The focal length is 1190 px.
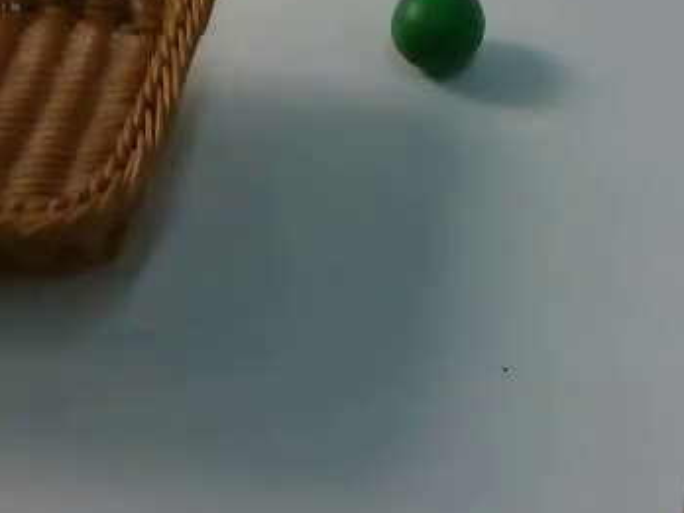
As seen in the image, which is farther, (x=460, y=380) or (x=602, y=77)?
(x=602, y=77)

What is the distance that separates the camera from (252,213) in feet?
1.697

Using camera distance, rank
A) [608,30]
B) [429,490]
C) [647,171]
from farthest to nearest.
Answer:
[608,30] > [647,171] > [429,490]

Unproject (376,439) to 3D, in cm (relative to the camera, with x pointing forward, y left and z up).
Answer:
(44.3, -1.3, -6.7)

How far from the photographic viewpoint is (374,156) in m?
0.537

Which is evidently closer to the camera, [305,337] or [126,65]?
[305,337]

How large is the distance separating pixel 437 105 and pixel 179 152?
0.398 feet

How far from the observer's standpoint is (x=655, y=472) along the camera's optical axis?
16.98 inches

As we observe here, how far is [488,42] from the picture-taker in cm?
58.6

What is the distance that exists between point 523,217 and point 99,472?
20.5 cm

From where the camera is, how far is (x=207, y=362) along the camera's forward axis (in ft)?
1.531

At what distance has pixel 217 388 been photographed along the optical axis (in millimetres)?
459

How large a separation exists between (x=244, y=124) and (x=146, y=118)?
0.268ft

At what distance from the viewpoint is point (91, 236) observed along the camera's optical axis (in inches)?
18.36

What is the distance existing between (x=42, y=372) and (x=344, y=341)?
11.9cm

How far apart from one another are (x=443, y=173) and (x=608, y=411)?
13.5 centimetres

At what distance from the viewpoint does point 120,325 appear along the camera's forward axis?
48.0 centimetres

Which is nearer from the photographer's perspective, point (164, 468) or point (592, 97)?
point (164, 468)

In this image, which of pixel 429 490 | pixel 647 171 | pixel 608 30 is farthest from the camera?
pixel 608 30

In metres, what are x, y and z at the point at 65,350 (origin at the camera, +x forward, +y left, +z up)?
(0.473, 0.109, -0.037)

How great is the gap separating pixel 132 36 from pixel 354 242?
162 millimetres

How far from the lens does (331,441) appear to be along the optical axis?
44.3 centimetres

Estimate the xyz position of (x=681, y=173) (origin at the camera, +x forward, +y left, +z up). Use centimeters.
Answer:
(52.4, -14.7, 3.6)
